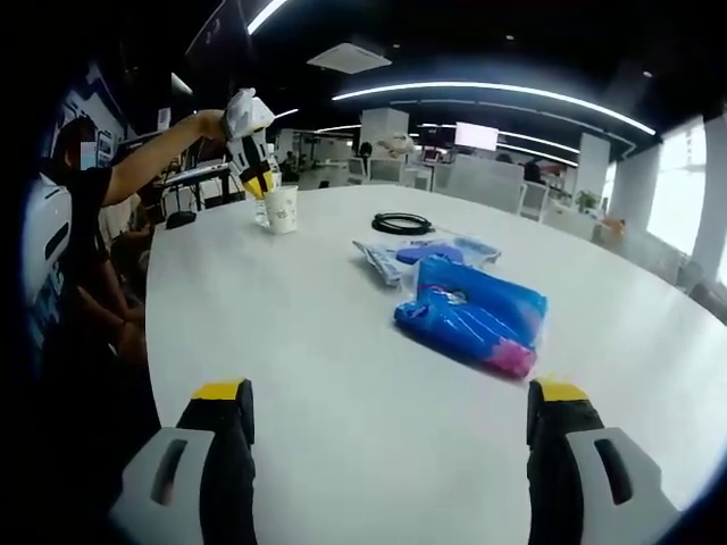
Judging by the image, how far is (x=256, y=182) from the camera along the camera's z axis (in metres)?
0.369

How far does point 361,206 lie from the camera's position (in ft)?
2.263

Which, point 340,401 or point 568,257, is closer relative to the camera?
point 340,401

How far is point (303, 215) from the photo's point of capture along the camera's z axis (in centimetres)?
56.5

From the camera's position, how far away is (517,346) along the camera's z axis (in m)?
0.166

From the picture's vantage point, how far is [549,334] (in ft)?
0.734

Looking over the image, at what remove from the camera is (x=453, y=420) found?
0.139 meters

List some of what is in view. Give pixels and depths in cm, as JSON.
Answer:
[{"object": "blue packets", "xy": [471, 312], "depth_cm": 20.1}]

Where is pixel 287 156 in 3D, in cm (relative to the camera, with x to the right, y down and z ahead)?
(-225.9, -280.7, 475.6)

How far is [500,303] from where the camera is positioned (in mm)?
197

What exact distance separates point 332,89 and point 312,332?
5856 millimetres

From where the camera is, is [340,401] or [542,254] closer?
[340,401]

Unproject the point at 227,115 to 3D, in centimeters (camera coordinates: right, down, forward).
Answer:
(-24.5, -25.1, 24.9)

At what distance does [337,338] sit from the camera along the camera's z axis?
0.204 m

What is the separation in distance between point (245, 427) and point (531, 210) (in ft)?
9.295

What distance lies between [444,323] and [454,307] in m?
0.020

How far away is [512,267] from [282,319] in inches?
14.53

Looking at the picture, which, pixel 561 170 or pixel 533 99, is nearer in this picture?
pixel 533 99
